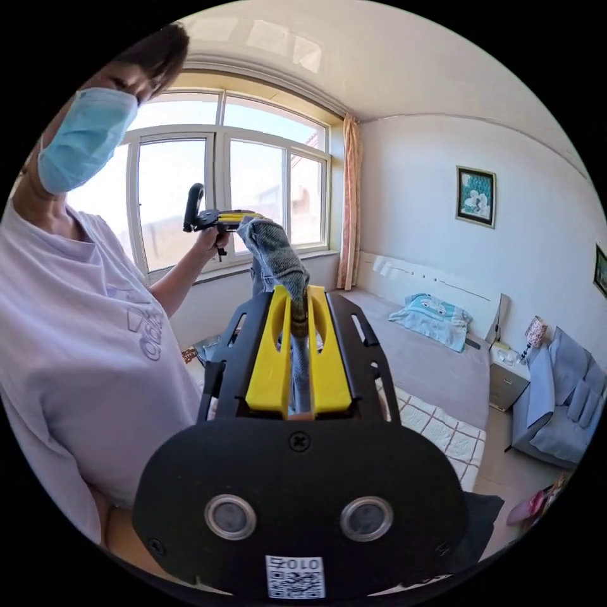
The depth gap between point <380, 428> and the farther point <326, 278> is seven feet.
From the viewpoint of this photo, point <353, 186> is six feet away.
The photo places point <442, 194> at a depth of four feet.
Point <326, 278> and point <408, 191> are five feet apart.
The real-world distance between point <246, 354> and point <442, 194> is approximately eight feet.
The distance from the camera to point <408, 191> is five feet.
